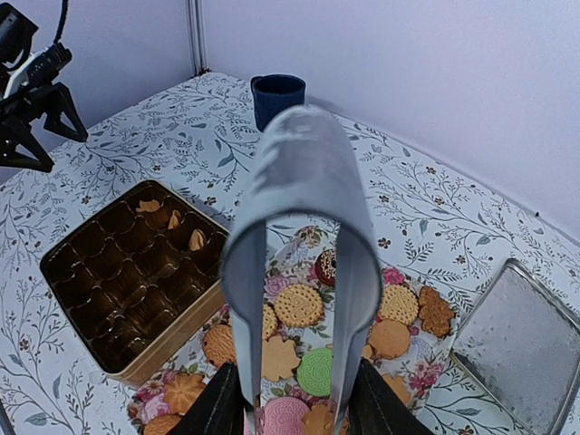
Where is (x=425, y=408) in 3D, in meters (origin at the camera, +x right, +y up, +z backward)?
(0.128, -0.183, -0.235)

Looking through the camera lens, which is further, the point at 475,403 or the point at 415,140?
the point at 415,140

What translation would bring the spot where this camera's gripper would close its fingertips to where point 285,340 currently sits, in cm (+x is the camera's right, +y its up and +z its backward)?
(-0.7, -6.4, -18.0)

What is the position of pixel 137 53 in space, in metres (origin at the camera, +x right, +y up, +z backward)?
(-0.376, 0.397, -0.618)

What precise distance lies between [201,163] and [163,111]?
0.229 meters

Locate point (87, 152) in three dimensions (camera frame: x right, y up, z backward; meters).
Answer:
(-0.389, 0.120, -0.493)

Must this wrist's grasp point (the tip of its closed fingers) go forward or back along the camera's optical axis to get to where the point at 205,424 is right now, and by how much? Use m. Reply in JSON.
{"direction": "back", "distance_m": 0.035}

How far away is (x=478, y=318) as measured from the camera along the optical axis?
296 millimetres

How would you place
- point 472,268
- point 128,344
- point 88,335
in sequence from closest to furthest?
point 88,335 < point 128,344 < point 472,268

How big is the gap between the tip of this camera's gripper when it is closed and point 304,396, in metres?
0.181

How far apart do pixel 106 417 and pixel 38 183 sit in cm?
44.0

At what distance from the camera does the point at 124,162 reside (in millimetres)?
471

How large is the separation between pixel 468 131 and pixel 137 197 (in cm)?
52.3

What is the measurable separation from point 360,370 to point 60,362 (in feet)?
1.087

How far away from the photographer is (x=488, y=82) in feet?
1.275

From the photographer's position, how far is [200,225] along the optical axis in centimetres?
32.1

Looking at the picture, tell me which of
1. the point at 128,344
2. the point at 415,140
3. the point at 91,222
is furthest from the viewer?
the point at 415,140

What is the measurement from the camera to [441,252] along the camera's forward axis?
14.35 inches

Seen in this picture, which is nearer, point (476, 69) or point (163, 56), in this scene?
point (476, 69)

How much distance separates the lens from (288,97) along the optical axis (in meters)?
0.463

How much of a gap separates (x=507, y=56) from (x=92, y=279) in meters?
0.617

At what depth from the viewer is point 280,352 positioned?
260 millimetres

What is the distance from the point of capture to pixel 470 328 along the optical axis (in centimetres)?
28.8

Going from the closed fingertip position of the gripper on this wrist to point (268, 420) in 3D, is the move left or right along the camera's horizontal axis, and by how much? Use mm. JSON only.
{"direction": "left", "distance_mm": 20}

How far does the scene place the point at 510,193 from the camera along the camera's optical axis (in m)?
0.460

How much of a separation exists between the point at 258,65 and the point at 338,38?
0.227 m

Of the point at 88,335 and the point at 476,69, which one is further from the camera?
the point at 476,69
